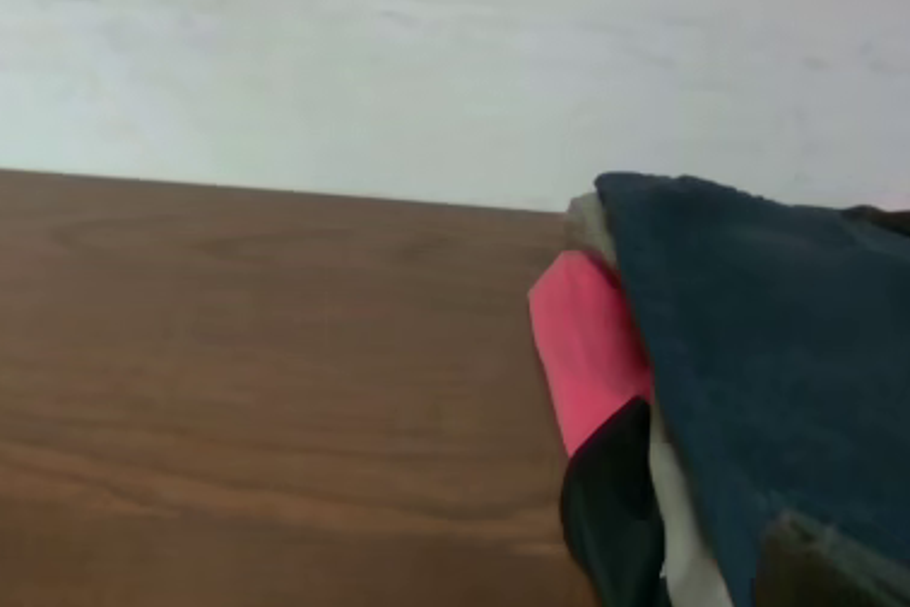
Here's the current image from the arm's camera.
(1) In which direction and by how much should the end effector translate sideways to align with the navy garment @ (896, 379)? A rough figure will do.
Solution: 24 cm right
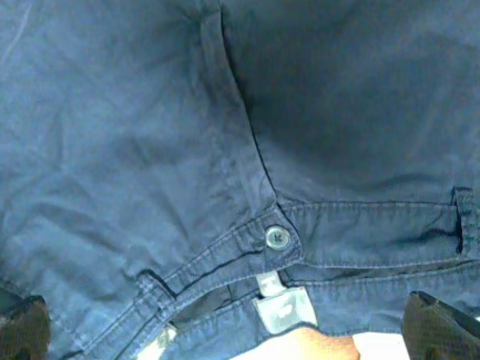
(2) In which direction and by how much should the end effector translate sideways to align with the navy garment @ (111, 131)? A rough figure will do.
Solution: 8 cm left
